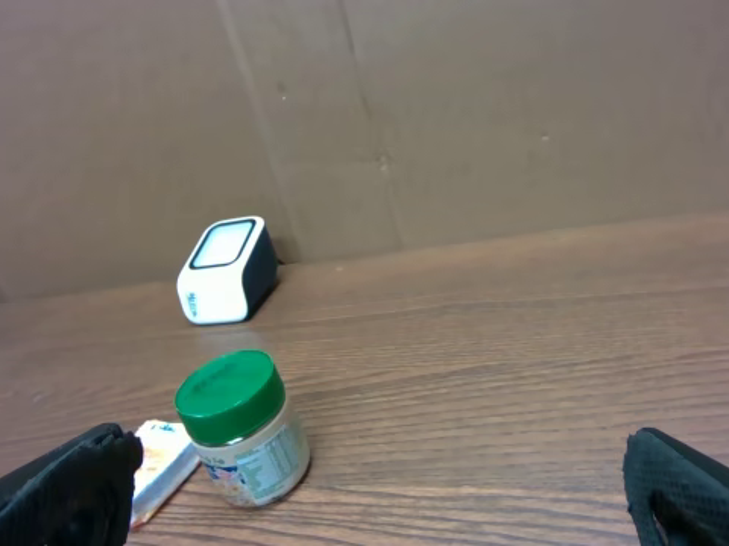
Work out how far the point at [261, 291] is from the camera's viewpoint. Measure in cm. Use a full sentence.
Looking through the camera, the point at [261, 291] is about 61.6cm away.
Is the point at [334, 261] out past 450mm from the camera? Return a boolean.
True
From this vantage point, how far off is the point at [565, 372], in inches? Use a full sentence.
The z-distance from the camera to the point at [565, 372] is 14.4in.
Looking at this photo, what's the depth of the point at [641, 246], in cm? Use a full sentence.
From the lens, the point at [641, 246] is about 50.1cm away.
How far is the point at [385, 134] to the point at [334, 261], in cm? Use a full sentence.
The estimated distance from the point at [334, 261] to the point at [385, 134] is 18.7cm.
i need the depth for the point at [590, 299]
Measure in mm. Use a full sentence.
The point at [590, 299] sits 441mm from the camera.
